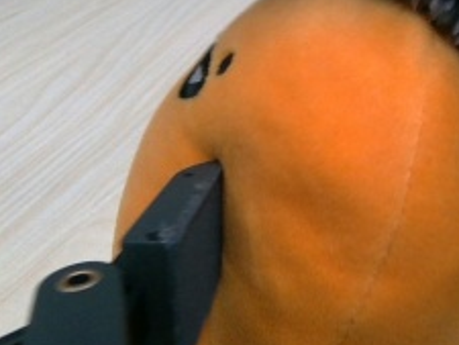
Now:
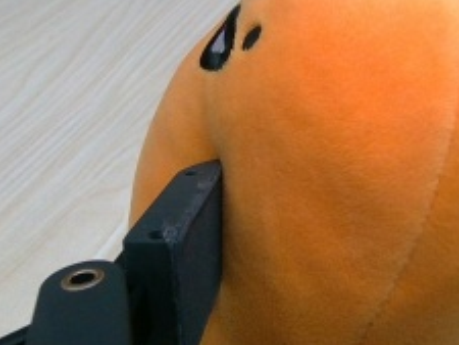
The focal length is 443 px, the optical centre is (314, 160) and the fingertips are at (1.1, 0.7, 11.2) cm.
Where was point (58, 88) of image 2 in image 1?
[70, 106]
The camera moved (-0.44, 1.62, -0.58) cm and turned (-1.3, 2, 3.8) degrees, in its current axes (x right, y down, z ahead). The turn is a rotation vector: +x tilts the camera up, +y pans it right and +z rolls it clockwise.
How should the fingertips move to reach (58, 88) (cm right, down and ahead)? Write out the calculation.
Same point in image 1: (70, 106)
Lens distortion: small
With the camera's turn undone = (70, 106) rotated by (1.3, -2, -3.8) degrees = (45, 112)
Shift in y = 112 - 88 = 24 px
Pixels from centre = 112 - 160 = -48 px
Depth = (focal length · move down - pixels from centre · move ahead) / shift = (443 · 1.62 - (-48) · (-0.58)) / 24 = (717.66 - 27.84) / 24 = 689.82 / 24 = 28.7 cm
Right of the camera ≈ -16.7 cm
Down from the camera ≈ -4.7 cm
From the fingertips = (right, down, depth) - fingertips = (-16.7, -4.7, 28.7) - (1.1, 0.7, 11.2) = (-17.8, -5.4, 17.5) cm
If I closed now, would that point be between the fingertips? no
